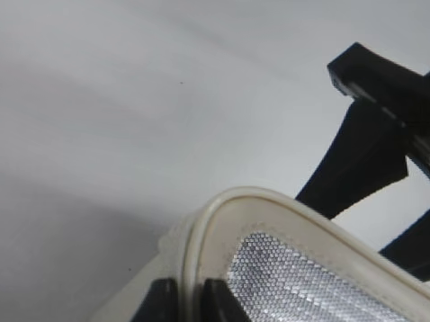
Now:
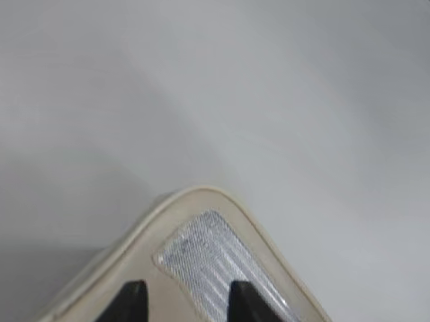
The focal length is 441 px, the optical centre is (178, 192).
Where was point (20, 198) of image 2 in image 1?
out of view
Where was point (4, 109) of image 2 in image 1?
out of view
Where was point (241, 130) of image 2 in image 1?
[198, 94]
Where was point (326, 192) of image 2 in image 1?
[320, 132]
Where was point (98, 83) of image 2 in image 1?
out of view
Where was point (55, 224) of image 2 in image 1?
[11, 314]
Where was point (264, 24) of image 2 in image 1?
out of view
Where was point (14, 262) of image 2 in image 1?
out of view
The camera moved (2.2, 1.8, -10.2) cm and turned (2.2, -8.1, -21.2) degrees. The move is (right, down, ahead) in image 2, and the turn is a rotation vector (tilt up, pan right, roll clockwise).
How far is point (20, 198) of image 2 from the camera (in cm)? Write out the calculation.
Same point in image 1: out of view, so can't triangulate
Depth ≈ 34.0 cm
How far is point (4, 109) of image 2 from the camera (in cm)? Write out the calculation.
Same point in image 1: out of view, so can't triangulate
Depth ≈ 35.6 cm
